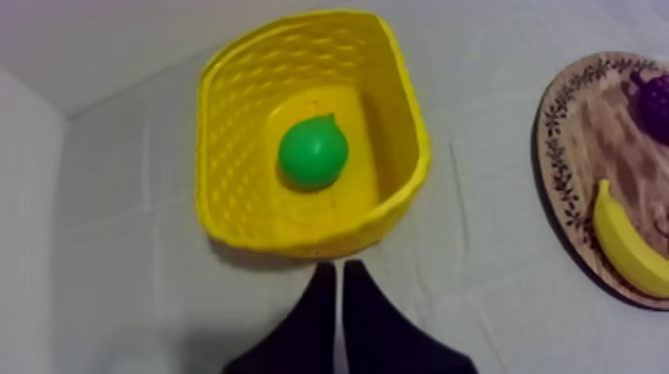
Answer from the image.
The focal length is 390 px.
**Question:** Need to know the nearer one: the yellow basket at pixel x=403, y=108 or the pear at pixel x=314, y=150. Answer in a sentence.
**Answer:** For the yellow basket at pixel x=403, y=108 versus the pear at pixel x=314, y=150, closer to the camera is the yellow basket.

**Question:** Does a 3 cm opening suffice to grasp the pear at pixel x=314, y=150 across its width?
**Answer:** nope

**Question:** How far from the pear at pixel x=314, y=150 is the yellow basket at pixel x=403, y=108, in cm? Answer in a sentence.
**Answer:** The estimated distance from the pear at pixel x=314, y=150 to the yellow basket at pixel x=403, y=108 is 10.6 cm.

